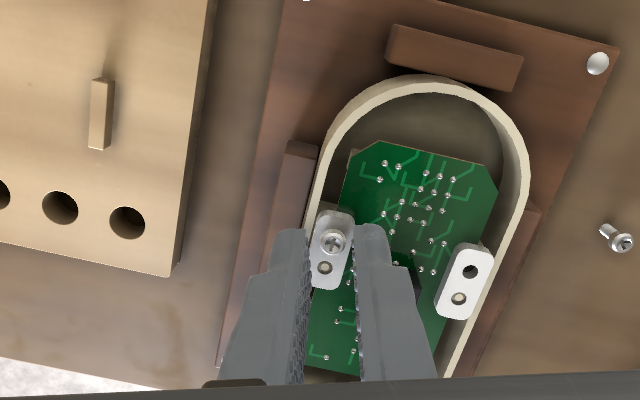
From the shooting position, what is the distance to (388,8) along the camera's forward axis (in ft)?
0.565

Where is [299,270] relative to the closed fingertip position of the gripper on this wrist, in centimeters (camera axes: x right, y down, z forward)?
(-1.0, 0.2, -2.9)

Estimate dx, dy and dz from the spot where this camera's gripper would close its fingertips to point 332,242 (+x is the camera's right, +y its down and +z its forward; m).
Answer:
(0.001, -0.003, 0.008)

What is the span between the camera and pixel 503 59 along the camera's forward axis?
16.0 cm

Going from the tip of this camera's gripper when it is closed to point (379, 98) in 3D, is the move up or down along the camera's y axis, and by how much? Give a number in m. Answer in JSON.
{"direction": "up", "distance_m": 0.051}

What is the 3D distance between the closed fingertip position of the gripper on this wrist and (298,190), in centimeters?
3.0

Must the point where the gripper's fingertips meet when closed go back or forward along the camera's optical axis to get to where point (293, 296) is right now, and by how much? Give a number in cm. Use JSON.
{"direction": "back", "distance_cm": 4.1}

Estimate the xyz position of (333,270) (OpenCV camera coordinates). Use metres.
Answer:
(0.005, 0.026, 0.178)

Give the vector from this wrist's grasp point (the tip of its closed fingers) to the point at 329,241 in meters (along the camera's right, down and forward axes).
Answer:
(0.000, -0.003, 0.008)

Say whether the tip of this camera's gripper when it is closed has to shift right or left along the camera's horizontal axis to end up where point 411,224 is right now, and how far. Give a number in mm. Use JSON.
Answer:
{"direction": "right", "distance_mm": 30}

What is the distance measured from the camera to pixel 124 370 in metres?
0.250

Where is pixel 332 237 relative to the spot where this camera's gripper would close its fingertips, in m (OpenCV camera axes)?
(0.000, -0.005, 0.004)

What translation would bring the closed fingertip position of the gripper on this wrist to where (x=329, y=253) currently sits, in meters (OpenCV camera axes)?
(-0.001, 0.001, 0.007)

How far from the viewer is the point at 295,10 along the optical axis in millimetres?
173

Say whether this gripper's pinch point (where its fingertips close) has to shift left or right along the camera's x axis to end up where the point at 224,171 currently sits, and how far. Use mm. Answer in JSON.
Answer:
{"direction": "left", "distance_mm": 45}

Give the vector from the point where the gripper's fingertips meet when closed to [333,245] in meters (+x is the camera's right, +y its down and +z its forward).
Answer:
(0.001, -0.002, 0.009)

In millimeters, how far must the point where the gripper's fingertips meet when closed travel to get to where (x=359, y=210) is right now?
21
